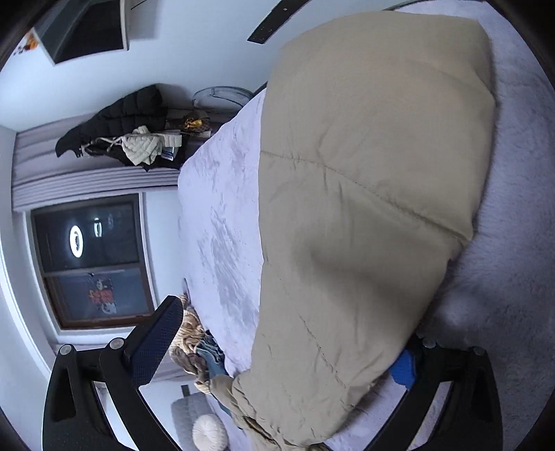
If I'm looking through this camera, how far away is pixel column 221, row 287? Approximately 47.7 cm.
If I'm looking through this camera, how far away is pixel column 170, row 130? Approximately 129.2 cm.
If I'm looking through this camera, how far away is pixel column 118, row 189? Approximately 140.9 cm.
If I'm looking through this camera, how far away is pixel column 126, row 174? Approximately 141.5 cm.
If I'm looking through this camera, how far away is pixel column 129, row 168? Approximately 141.5 cm.
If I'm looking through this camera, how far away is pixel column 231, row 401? Approximately 37.5 cm.
